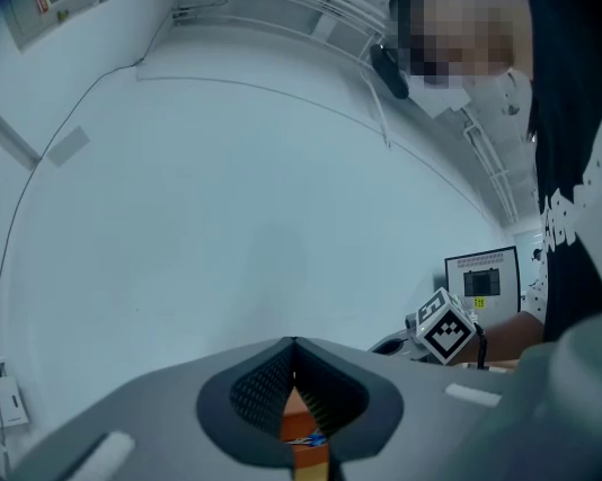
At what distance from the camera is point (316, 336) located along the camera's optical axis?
0.563 meters

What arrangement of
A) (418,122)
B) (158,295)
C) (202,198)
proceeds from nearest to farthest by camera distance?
1. (158,295)
2. (202,198)
3. (418,122)

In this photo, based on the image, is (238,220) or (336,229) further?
(336,229)

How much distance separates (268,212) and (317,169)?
32.7 cm

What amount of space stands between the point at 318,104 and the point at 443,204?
1299 millimetres

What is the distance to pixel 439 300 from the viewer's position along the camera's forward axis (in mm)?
215

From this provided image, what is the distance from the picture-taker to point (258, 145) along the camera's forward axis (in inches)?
26.43

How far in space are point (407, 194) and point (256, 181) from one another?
955 millimetres

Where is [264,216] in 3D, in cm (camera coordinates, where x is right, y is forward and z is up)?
(-13.1, 60.2, 8.6)

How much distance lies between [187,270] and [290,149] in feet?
2.139

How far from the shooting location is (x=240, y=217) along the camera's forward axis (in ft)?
1.867

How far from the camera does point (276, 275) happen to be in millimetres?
567

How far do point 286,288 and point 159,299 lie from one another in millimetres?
417

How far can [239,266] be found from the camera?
0.527m

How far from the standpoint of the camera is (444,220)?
1.198 metres

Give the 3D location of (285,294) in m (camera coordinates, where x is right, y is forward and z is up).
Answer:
(-0.052, 0.562, -0.186)

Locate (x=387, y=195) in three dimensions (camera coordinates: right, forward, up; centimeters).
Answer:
(49.2, 91.4, 26.2)

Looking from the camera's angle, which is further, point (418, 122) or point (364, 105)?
point (418, 122)

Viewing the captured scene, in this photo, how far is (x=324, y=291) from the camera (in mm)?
621

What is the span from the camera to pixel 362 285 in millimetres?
696

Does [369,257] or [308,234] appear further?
[369,257]

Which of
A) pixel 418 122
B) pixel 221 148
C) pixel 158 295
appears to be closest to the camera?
pixel 158 295

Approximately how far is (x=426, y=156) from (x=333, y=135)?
1.186m
